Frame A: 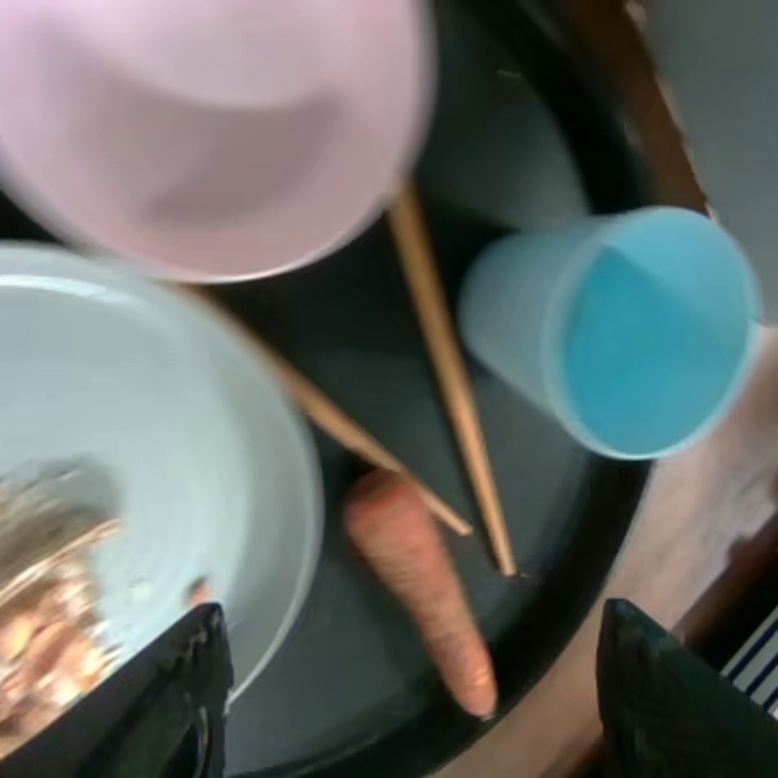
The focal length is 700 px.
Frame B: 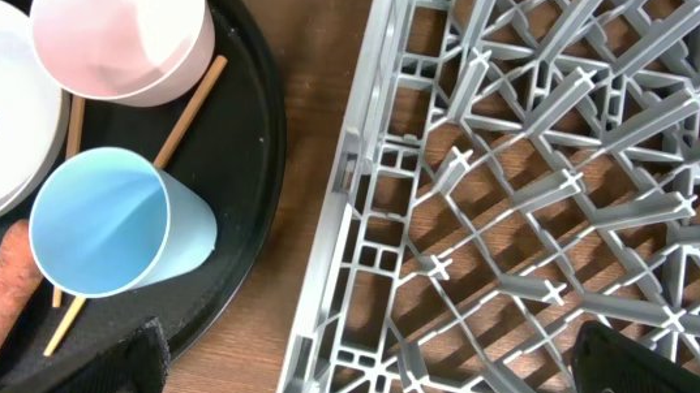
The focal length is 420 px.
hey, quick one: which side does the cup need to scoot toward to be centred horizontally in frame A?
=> Left
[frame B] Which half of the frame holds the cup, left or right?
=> Left
